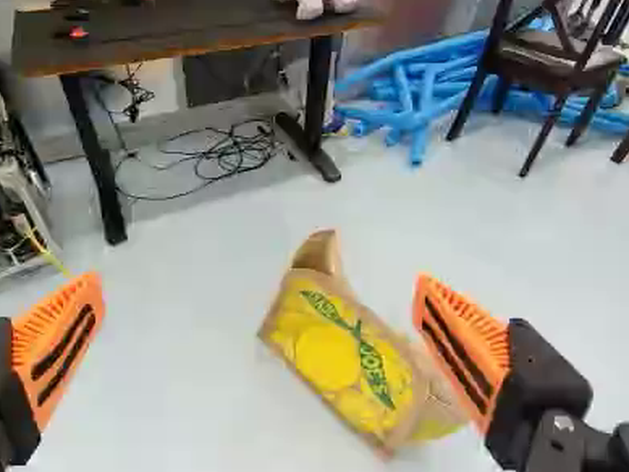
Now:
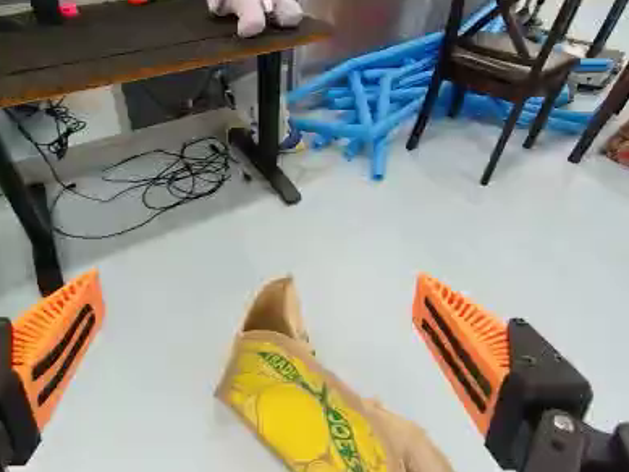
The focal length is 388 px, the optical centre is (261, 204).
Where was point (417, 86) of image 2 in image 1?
[461, 81]
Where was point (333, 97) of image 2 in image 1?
[377, 88]
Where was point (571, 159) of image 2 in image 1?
[613, 158]
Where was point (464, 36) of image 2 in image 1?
[511, 30]
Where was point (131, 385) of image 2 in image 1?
[184, 321]
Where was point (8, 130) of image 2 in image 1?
[89, 96]
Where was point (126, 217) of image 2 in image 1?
[180, 184]
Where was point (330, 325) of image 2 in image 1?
[363, 288]
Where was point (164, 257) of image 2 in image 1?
[213, 220]
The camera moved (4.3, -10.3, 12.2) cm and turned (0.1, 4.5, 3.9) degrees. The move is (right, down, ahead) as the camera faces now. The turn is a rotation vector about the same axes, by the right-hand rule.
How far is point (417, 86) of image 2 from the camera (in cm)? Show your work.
Match in image 1: (461, 81)
Lens distortion: small
Without the rotation = (461, 81) rotated by (-0.1, -4.5, -3.9) degrees = (415, 74)
Parallax in y = 74 - 86 = -12 px
Pixels from centre = 74 - 204 = -130 px
Depth = (focal length × move down - pixels from centre × move ahead) / parallax = (388 × (-10.3) - (-130) × 12.2) / (-12) = (-3996.4 - (-1586)) / (-12) = -2410.4 / (-12) = 200.9 cm
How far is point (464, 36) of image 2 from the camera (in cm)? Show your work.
Match in image 1: (511, 30)
Lens distortion: small
Without the rotation = (511, 30) rotated by (-0.1, -4.5, -3.9) degrees = (458, 24)
Parallax in y = 24 - 36 = -12 px
Pixels from centre = 24 - 204 = -180 px
Depth = (focal length × move down - pixels from centre × move ahead) / parallax = (388 × (-10.3) - (-180) × 12.2) / (-12) = (-3996.4 - (-2196)) / (-12) = -1800.4 / (-12) = 150.0 cm
